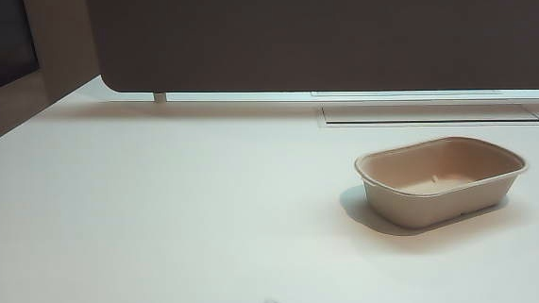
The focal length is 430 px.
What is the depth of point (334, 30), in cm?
77.5
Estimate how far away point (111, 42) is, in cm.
78.9
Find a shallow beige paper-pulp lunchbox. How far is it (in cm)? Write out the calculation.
Pixel: (422, 184)
Edges: (367, 196), (525, 162)
Span in pixels = √((525 − 367)² + (196 − 162)²) = 162 px
Real span ≈ 18.1 cm
Distance from the camera = focal length × real span / span in pixels = 430 × 18.1 / 162 = 48.0 cm
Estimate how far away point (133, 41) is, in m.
0.79
